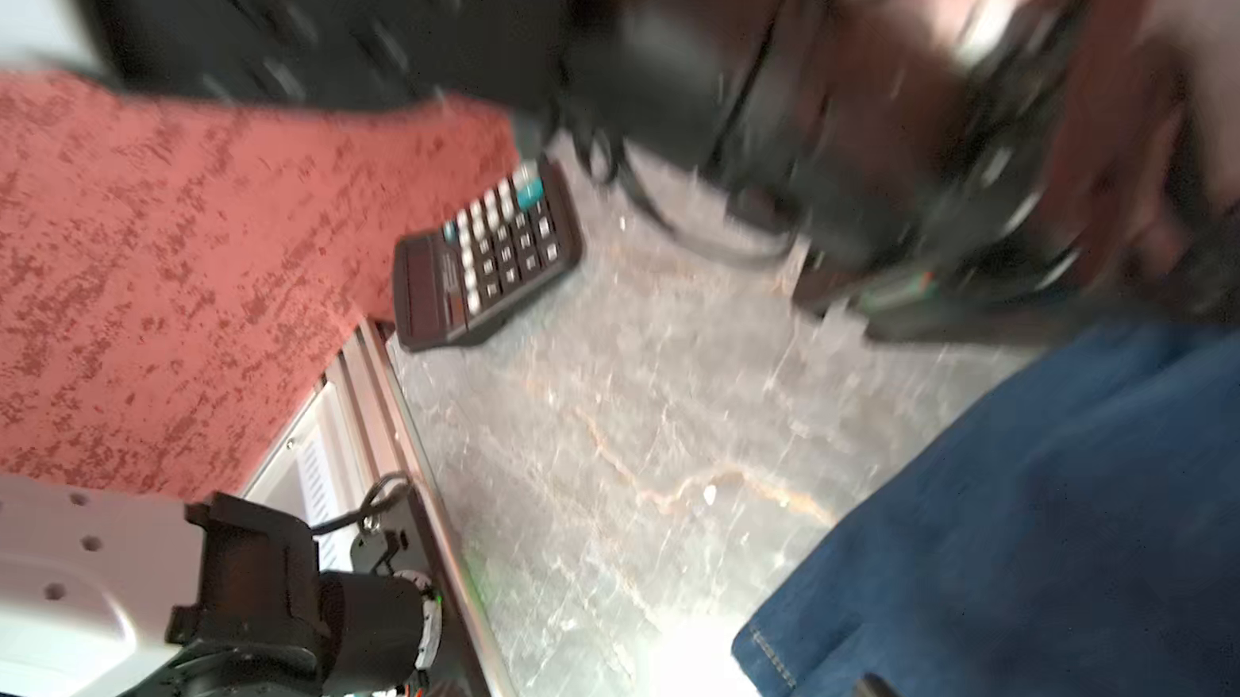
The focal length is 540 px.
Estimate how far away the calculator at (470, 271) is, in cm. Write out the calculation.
True span ~ 15.2 cm
Edge pixels: (396, 319), (571, 208)
Span in pixels = sqrt((571 - 396)**2 + (319 - 208)**2) = 207 px
Depth = focal length * true span / span in pixels = 540 * 15.2 / 207 = 39.7 cm
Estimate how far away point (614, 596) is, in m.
0.28
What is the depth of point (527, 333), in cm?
38.2
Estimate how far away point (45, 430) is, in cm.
43.9
